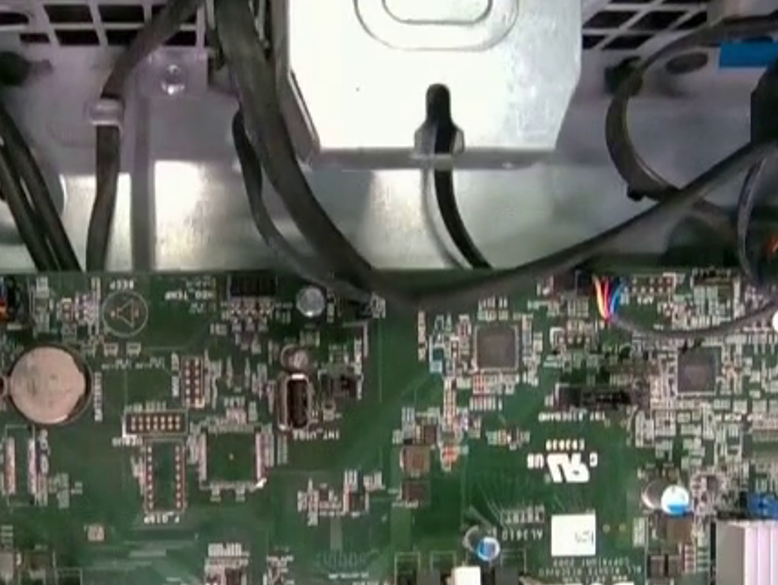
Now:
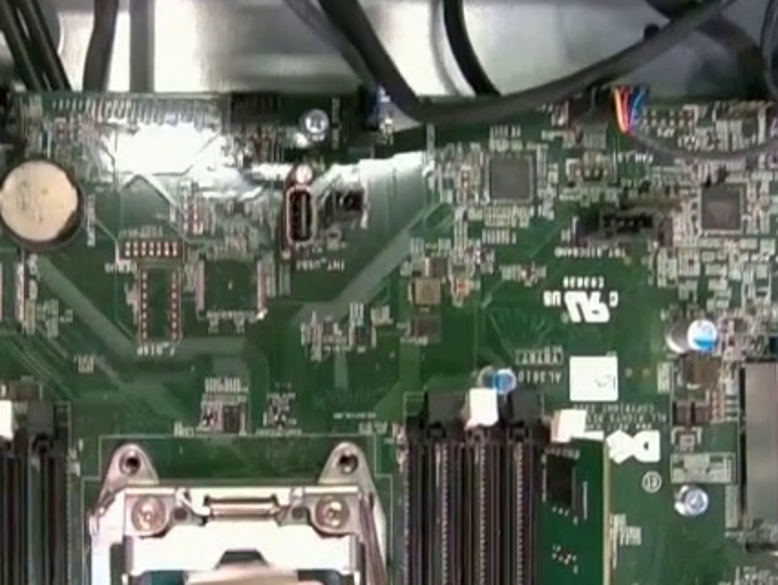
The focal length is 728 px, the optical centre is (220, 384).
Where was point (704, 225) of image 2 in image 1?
[680, 388]
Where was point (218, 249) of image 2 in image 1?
[219, 422]
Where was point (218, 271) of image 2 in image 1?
[219, 443]
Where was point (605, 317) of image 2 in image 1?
[585, 477]
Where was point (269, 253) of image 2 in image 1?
[267, 425]
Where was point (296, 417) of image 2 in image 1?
[294, 578]
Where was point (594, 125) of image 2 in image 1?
[577, 297]
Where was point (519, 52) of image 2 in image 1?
[508, 213]
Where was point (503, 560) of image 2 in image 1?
out of view
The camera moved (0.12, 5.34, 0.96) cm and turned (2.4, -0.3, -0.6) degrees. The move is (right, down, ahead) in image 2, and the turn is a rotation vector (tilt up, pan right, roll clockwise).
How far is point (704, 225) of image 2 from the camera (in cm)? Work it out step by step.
Match in image 1: (680, 388)
Lens distortion: small
Corrected for the turn = (680, 388) rotated by (-2.4, 0.3, 0.6) degrees = (686, 423)
Parallax in y = 423 - 225 = 198 px
Pixels from centre = 423 - 384 = 39 px
Depth = (focal length · move down - pixels from centre · move ahead) / parallax = (728 · 5.34 - 39 · 0.96) / 198 = (3887.52 - 37.44) / 198 = 3850.08 / 198 = 19.4 cm
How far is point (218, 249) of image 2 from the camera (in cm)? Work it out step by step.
Match in image 1: (219, 422)
Lens distortion: small
Corrected for the turn = (219, 422) rotated by (-2.4, 0.3, 0.6) degrees = (222, 453)
Parallax in y = 453 - 249 = 204 px
Pixels from centre = 453 - 384 = 69 px
Depth = (focal length · move down - pixels from centre · move ahead) / parallax = (728 · 5.34 - 69 · 0.96) / 204 = (3887.52 - 66.24) / 204 = 3821.28 / 204 = 18.7 cm
